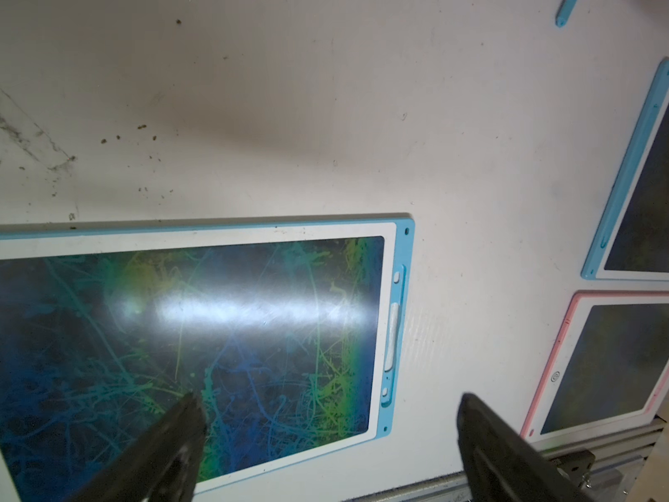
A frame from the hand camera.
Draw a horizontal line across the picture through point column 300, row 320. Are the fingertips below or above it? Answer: below
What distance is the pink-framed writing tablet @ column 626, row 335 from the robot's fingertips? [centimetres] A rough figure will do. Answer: 44 centimetres
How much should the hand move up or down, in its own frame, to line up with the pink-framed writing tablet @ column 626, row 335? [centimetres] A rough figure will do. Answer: 16 centimetres down
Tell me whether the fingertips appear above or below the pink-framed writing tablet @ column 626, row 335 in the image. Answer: below
